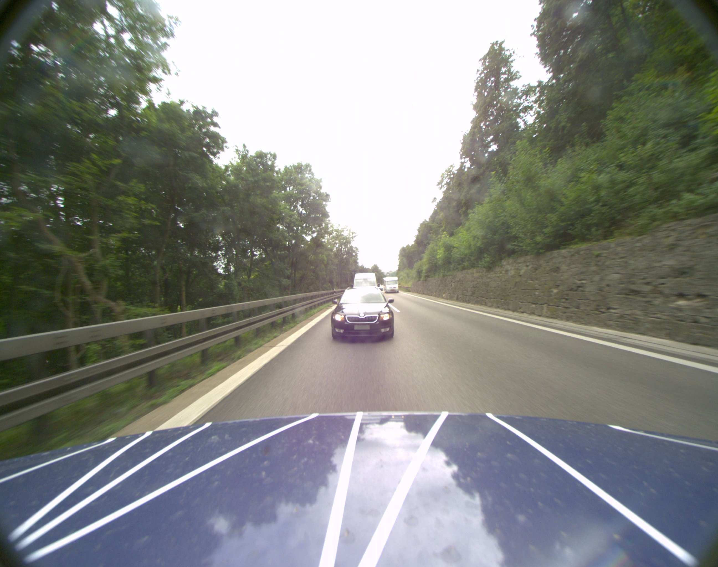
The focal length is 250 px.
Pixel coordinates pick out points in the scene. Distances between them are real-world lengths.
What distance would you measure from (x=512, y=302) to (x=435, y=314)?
355 cm

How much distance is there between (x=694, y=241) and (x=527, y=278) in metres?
5.56

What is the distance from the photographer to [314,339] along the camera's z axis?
25.4 feet

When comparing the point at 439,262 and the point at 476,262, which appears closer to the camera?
the point at 476,262

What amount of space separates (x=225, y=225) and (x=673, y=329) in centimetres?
2047

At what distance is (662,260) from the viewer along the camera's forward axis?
6.05 metres

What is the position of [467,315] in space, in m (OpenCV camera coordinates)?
(5.11, 1.40, 12.08)

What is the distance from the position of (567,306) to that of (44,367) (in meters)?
11.8

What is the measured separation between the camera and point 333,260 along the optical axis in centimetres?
4685

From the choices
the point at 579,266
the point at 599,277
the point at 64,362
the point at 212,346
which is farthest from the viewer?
the point at 579,266

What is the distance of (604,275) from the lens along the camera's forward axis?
748 centimetres

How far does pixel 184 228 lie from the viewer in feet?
45.9

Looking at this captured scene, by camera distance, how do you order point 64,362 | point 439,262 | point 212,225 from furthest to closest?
point 439,262
point 212,225
point 64,362

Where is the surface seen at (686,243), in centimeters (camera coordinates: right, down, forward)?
(732, -96, 567)

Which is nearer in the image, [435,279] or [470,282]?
[470,282]

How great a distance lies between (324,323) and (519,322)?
7.77 metres

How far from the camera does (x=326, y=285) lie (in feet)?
162

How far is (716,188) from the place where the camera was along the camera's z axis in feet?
18.9

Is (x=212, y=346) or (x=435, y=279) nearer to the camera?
(x=212, y=346)

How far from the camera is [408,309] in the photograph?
50.3 feet

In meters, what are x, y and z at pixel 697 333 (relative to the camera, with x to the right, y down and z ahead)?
(6.90, 0.96, 5.16)

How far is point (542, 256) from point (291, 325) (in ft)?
35.4

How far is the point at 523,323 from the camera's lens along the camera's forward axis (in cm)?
957
